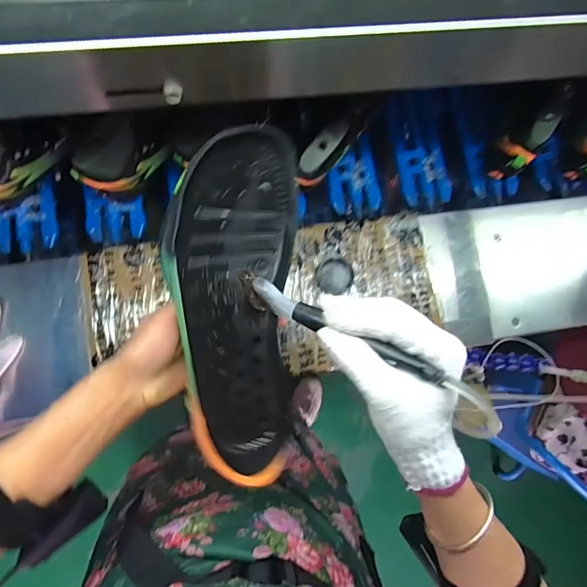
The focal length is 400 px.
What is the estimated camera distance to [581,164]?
0.735 m

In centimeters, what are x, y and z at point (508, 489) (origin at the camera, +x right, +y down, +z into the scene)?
(74.0, 67.3, 136.0)

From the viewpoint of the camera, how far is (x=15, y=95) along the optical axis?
60.1cm

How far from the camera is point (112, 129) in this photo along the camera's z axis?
55.1cm

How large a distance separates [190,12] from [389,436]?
33.3 cm

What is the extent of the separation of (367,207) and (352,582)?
0.571 metres

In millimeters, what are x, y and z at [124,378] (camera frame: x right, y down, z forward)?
(-138, 69, 323)

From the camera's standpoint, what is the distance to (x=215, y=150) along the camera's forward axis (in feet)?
0.960

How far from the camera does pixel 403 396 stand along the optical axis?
0.880 ft

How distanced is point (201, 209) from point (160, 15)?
0.136 m

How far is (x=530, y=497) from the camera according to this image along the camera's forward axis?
4.286ft

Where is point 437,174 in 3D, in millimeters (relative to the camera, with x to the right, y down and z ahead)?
(272, -225, 749)

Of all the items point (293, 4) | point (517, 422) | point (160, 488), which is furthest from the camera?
point (517, 422)

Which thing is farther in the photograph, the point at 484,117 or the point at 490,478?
the point at 490,478

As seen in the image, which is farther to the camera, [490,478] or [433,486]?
[490,478]

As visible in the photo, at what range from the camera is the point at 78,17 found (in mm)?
274

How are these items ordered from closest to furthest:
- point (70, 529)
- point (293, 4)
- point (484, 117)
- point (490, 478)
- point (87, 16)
point (87, 16), point (293, 4), point (70, 529), point (484, 117), point (490, 478)

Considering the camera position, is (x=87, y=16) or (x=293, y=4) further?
(x=293, y=4)

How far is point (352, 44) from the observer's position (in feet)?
2.098

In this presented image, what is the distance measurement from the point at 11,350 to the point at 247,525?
45.3 cm

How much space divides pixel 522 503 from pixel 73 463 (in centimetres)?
150.9

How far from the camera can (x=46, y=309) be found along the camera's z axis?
24.05 inches

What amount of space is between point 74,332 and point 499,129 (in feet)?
2.608
